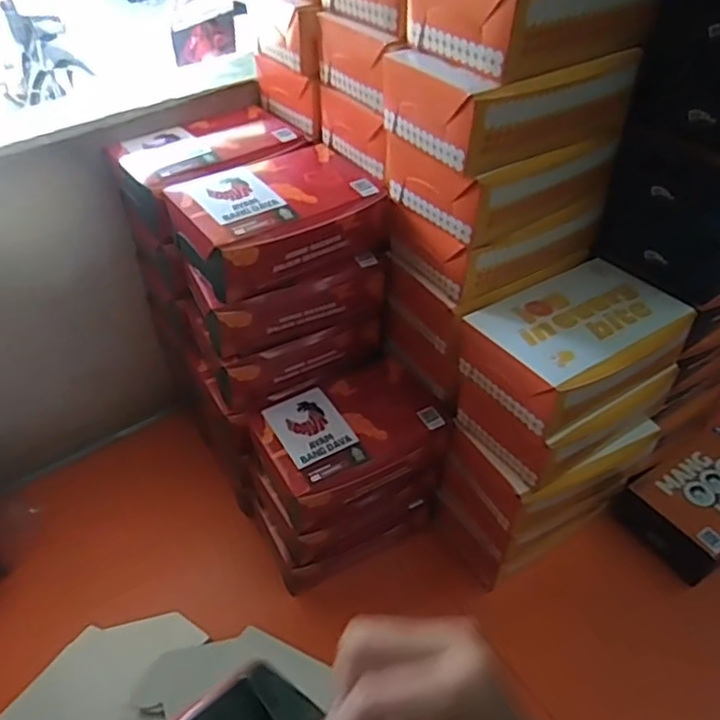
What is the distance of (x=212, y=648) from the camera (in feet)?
2.08

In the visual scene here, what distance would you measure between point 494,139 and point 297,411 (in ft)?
1.05

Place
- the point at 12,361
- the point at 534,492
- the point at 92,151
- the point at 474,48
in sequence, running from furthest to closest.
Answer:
the point at 12,361 → the point at 92,151 → the point at 534,492 → the point at 474,48

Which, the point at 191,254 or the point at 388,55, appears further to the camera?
the point at 191,254

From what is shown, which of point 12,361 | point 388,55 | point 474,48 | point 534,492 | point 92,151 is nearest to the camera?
point 474,48

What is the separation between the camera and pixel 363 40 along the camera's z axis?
1.767 ft

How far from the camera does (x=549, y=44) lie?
0.45 metres

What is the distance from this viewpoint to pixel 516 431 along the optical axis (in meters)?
0.56

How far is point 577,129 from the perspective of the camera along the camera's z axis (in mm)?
521

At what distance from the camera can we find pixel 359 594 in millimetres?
702

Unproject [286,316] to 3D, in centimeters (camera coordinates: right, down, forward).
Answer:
(-6.9, -4.1, 60.5)

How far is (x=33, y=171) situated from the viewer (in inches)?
25.87

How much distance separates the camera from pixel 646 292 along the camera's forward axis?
586mm

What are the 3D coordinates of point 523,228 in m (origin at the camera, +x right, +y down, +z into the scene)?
(0.138, -0.112, 0.548)

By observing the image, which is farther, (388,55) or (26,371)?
(26,371)

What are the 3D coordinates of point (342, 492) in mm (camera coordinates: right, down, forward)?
(-17, 123, 599)

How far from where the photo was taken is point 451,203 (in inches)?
20.50

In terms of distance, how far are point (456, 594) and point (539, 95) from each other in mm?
503

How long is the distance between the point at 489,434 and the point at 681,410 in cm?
27.0

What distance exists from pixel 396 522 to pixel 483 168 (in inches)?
15.98

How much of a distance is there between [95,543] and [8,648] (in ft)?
0.46

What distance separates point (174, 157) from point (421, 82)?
0.878 ft
